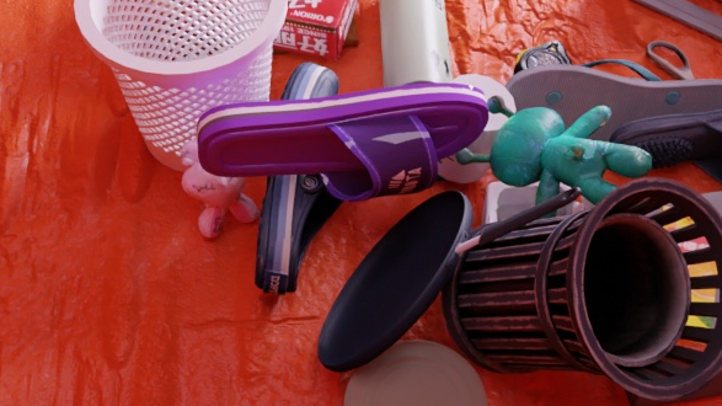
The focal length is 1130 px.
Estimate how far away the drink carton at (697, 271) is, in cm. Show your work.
Edge pixels: (679, 208), (705, 348)
Actual size across the line of sight ≈ 12.9 cm
Apparent size = √((705 − 679)² + (348 − 208)²) = 142 px
Distance = focal length × actual size ÷ apparent size = 1130 × 12.9 ÷ 142 = 102.7 cm
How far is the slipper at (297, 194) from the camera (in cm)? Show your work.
Edge pixels: (323, 65), (281, 295)
Actual size across the line of sight ≈ 23.4 cm
Apparent size = √((323 − 281)² + (295 − 65)²) = 234 px
Distance = focal length × actual size ÷ apparent size = 1130 × 23.4 ÷ 234 = 113.0 cm
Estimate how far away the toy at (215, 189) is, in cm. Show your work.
Edge pixels: (184, 146), (220, 232)
Actual size across the line of sight ≈ 9.2 cm
Apparent size = √((220 − 184)² + (232 − 146)²) = 93 px
Distance = focal length × actual size ÷ apparent size = 1130 × 9.2 ÷ 93 = 111.8 cm
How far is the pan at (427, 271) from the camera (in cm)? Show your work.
Edge pixels: (337, 371), (566, 190)
Actual size across the line of sight ≈ 25.2 cm
Apparent size = √((566 − 337)² + (371 − 190)²) = 292 px
Distance = focal length × actual size ÷ apparent size = 1130 × 25.2 ÷ 292 = 97.5 cm
